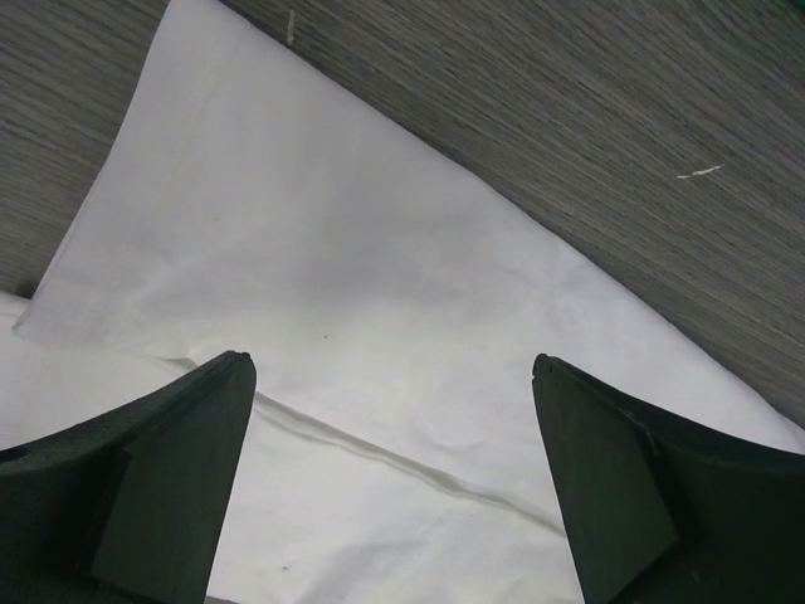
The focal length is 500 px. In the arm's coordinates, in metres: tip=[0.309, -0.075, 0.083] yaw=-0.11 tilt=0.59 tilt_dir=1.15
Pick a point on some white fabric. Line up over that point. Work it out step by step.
White fabric: at (331, 522)
Going straight down, the gripper lands at: (361, 297)
Error right in the image ≈ -0.018 m
Error up in the image ≈ -0.122 m
Image right, in the arm's axes = (cos(yaw), sin(yaw)) = (cos(-0.11), sin(-0.11)) = (0.994, -0.110)
Image up, in the arm's axes = (-sin(yaw), cos(yaw)) = (0.110, 0.994)
Move = error right × image right + error up × image up = -0.018 × (0.994, -0.110) + (-0.122) × (0.110, 0.994) = (-0.031, -0.119) m
Target = tip + move = (0.309, -0.075) + (-0.031, -0.119) = (0.278, -0.194) m
Length of the move = √((-0.031)² + (-0.119)²) = 0.123 m
Lined up to begin with (within 0.02 m)? 0.123 ≥ 0.02, so no
